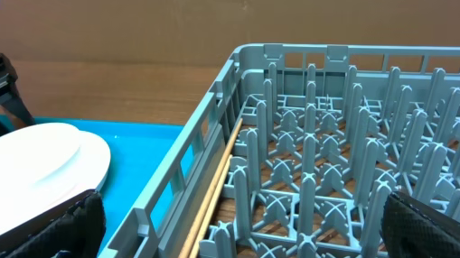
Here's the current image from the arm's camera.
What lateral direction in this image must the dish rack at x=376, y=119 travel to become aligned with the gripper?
left

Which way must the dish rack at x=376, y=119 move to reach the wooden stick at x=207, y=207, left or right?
left

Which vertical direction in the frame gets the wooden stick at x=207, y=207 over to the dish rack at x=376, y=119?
up

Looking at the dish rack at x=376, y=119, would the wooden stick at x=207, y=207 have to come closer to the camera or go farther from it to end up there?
farther

